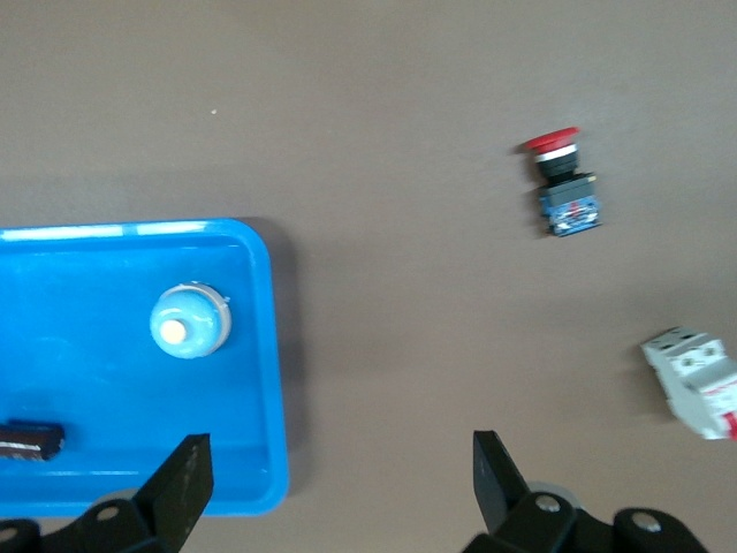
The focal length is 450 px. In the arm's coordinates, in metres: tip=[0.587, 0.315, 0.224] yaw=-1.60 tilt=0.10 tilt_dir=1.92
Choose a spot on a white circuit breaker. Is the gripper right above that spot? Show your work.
White circuit breaker: at (696, 387)
Spot straight below the gripper: (379, 307)
Offset right in the picture ≈ 0.236 m
Offset up in the picture ≈ -0.048 m
Picture right, in the arm's axes = (cos(yaw), sin(yaw)) = (cos(-1.60), sin(-1.60)) = (-0.029, -1.000)
Picture up, in the arm's axes = (-sin(yaw), cos(yaw)) = (1.000, -0.029)
Move = offset right × picture right + offset up × picture up = 0.236 × (-0.029, -1.000) + (-0.048) × (1.000, -0.029) = (-0.055, -0.235) m
New position = tip + move = (0.587, 0.315) + (-0.055, -0.235) = (0.532, 0.080) m
Length of the move = √((-0.055)² + (-0.235)²) = 0.241 m
Lined up (within 0.02 m)? 0.241 ≥ 0.02, so no
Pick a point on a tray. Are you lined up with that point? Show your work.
Tray: at (261, 345)
Spot straight below the gripper: (379, 307)
Offset right in the picture ≈ -0.094 m
Offset up in the picture ≈ -0.025 m
Picture right, in the arm's axes = (cos(yaw), sin(yaw)) = (cos(-1.60), sin(-1.60)) = (-0.029, -1.000)
Picture up, in the arm's axes = (-sin(yaw), cos(yaw)) = (1.000, -0.029)
Move = offset right × picture right + offset up × picture up = -0.094 × (-0.029, -1.000) + (-0.025) × (1.000, -0.029) = (-0.022, 0.095) m
New position = tip + move = (0.587, 0.315) + (-0.022, 0.095) = (0.565, 0.410) m
Length of the move = √((-0.022)² + 0.095²) = 0.098 m
Lined up (within 0.02 m)? 0.098 ≥ 0.02, so no
